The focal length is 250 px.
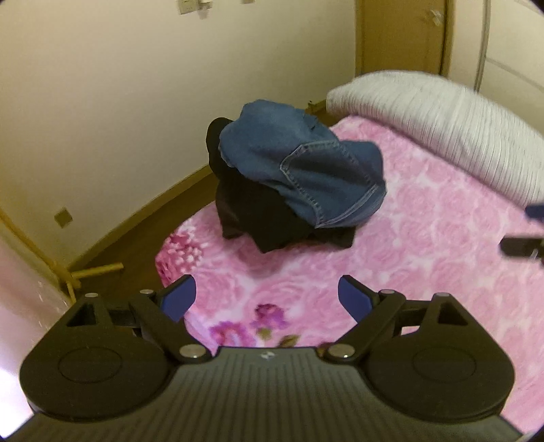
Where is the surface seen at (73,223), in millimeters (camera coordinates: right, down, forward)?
(-1145, 15, 1140)

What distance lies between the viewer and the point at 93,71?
2.647 ft

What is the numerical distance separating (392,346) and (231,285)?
44.1cm

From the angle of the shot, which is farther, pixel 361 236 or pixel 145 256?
pixel 145 256

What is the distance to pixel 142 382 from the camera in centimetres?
4.5

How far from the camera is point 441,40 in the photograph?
1078 mm

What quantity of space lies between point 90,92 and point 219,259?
1073mm

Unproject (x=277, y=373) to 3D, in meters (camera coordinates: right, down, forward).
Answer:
(0.002, 0.037, 0.054)

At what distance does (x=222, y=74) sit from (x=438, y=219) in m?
1.329

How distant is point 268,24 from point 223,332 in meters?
1.622

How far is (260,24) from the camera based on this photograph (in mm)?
1193

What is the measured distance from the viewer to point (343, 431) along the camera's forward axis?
36 mm

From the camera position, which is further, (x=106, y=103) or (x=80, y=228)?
(x=80, y=228)

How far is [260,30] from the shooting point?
1.221 metres

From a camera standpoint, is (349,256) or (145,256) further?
(145,256)

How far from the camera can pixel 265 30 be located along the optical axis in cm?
124.2

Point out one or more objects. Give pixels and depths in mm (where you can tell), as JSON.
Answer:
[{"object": "rolled white striped quilt", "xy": [442, 126], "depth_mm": 652}, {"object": "cream wall", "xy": [119, 102], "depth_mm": 998}, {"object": "wooden door", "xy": [405, 34], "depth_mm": 1223}, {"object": "pink floral bed", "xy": [425, 245], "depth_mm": 496}, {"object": "black garment", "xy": [258, 218]}]

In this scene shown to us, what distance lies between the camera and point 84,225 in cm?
120.1
